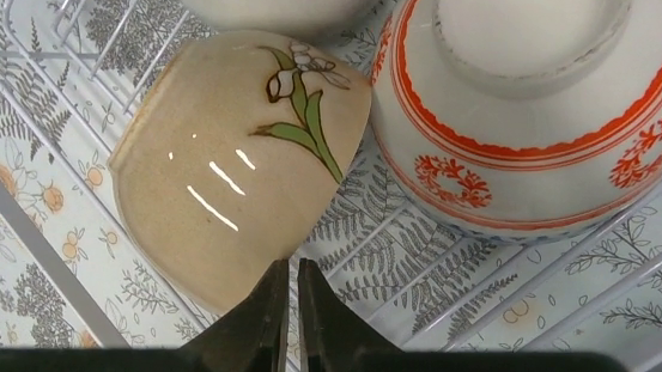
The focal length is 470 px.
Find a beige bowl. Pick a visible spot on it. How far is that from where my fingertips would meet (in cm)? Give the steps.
Where the fingertips would meet: pixel (292, 270), depth ≈ 14.9 cm
Beige bowl: pixel (229, 163), depth ≈ 14.4 cm
Ahead = object depth - fingertip depth = 14.4 - 14.9 = -0.5 cm
Right of the fingertips ≈ -1.9 cm
Down from the fingertips ≈ -3.3 cm
Distance = sqrt(ahead^2 + right^2 + down^2) = sqrt((-0.5)^2 + (-1.9)^2 + (-3.3)^2) = 3.8 cm
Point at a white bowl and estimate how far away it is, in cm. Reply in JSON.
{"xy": [527, 105], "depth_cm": 13.0}
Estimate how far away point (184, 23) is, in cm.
27.4
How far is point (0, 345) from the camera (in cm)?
37.9
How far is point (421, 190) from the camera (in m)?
0.17
